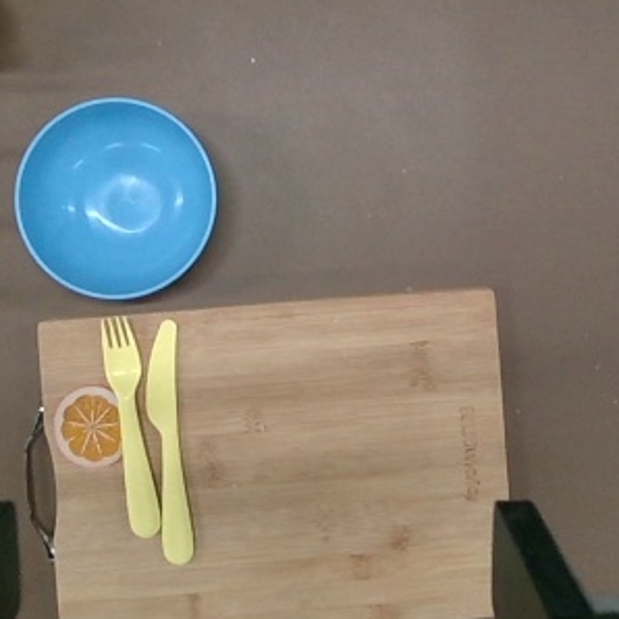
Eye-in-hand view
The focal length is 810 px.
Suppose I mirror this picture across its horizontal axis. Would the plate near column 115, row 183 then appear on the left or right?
Left.
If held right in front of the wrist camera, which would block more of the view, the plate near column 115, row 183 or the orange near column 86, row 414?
The plate.
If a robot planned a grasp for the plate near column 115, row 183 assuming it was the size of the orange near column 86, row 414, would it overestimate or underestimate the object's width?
Underestimate.
